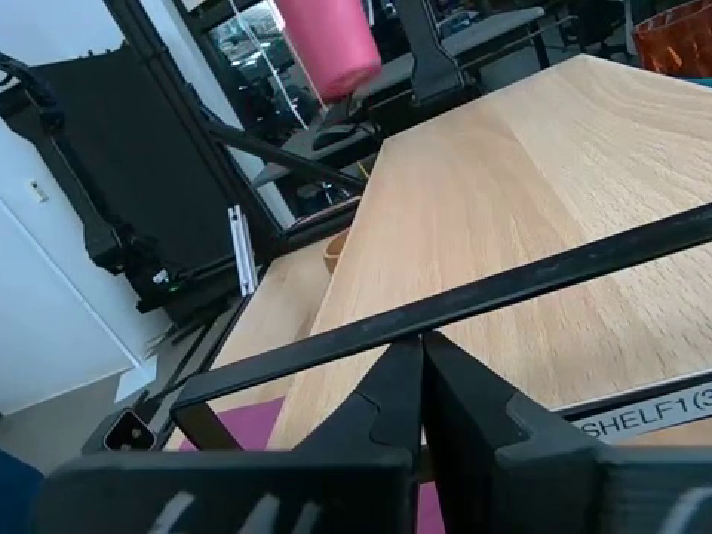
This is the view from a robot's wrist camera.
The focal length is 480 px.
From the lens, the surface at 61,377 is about three hundred thirty-four centimetres away.
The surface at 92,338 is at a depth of three hundred twenty centimetres.
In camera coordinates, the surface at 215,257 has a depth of ninety-five centimetres.
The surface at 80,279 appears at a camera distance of three hundred two centimetres.
